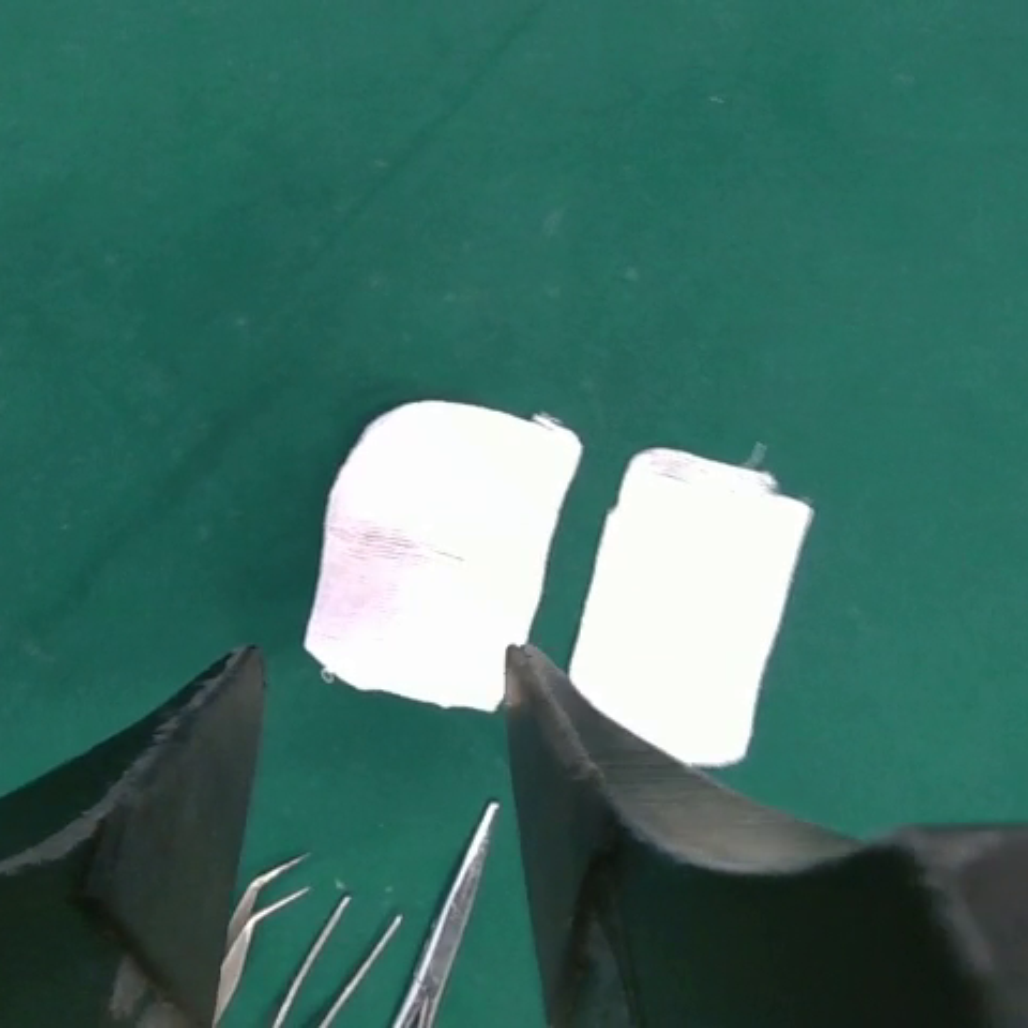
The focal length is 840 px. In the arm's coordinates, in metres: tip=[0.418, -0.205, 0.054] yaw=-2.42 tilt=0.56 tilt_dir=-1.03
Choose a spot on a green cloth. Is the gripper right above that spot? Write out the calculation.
Green cloth: at (91, 266)
Where the gripper would land: (374, 591)
Error right in the image ≈ -0.052 m
Error up in the image ≈ 0.067 m
Image right, in the arm's axes = (cos(yaw), sin(yaw)) = (cos(-2.42), sin(-2.42)) = (-0.751, -0.661)
Image up, in the arm's axes = (-sin(yaw), cos(yaw)) = (0.661, -0.751)
Move = error right * image right + error up * image up = -0.052 * (-0.751, -0.661) + 0.067 * (0.661, -0.751) = (0.083, -0.016) m
New position = tip + move = (0.418, -0.205) + (0.083, -0.016) = (0.501, -0.221) m
Length of the move = sqrt(0.083^2 + (-0.016)^2) = 0.085 m
Lined up (within 0.02 m)? 0.085 >= 0.02, so no
